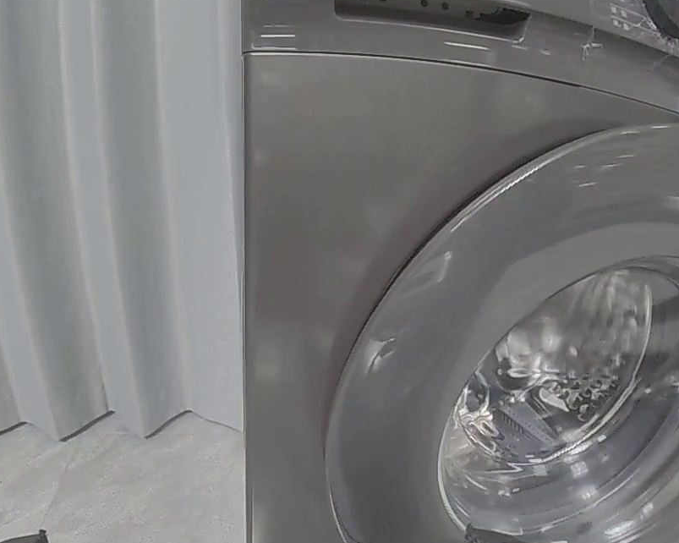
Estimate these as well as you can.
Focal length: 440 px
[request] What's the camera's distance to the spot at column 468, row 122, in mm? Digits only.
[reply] 269
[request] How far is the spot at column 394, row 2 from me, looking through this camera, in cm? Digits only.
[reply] 23.9
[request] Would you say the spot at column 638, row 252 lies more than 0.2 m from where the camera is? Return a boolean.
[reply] True
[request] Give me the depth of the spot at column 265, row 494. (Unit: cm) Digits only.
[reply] 33.6
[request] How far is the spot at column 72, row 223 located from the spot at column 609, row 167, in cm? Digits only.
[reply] 86.5
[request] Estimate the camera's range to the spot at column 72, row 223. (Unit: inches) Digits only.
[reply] 30.5
